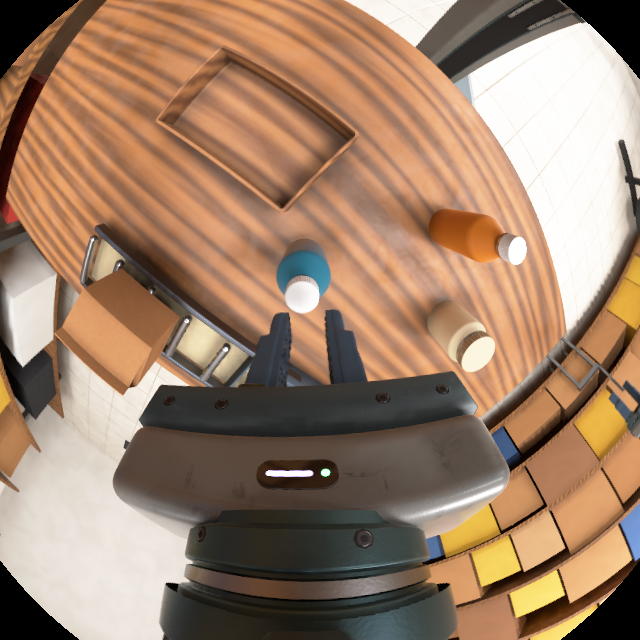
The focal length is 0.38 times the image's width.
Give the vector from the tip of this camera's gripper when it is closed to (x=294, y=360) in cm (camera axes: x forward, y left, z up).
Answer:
(22.9, 3.4, -6.4)

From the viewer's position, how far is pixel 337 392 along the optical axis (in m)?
0.073

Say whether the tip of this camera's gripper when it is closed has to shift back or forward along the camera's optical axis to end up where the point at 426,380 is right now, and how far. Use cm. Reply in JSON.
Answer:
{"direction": "back", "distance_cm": 8.9}

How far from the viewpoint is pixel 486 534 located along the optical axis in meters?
1.004

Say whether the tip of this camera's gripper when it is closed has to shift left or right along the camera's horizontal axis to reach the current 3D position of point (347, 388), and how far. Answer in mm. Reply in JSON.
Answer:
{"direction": "right", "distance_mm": 17}

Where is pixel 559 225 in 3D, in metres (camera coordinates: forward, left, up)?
(0.979, -1.653, 0.652)

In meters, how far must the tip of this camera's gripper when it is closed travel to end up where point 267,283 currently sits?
0.187

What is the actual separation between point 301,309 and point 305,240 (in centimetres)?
12.5

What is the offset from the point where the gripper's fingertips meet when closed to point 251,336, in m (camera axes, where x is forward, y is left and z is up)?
(0.205, 0.100, -0.023)

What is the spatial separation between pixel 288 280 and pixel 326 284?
40 mm

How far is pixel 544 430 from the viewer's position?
1.289 metres

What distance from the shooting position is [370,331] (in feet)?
1.225

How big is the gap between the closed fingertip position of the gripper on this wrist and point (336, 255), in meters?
0.179

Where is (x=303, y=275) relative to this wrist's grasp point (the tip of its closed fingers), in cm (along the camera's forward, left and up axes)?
(3.8, 0.6, 4.0)

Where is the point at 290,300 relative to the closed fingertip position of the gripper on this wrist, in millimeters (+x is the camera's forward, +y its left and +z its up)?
(29, 16, 18)

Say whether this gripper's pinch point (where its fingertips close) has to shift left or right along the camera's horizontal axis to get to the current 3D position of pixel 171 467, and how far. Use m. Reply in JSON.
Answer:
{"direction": "left", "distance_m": 0.030}

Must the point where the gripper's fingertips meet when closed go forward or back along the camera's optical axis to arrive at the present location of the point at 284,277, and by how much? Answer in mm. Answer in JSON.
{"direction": "forward", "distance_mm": 57}

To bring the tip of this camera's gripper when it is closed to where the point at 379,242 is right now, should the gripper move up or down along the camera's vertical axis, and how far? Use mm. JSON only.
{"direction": "up", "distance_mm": 108}

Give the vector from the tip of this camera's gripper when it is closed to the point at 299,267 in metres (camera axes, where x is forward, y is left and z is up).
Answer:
(0.050, 0.010, 0.050)

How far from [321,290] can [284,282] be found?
1.42 inches
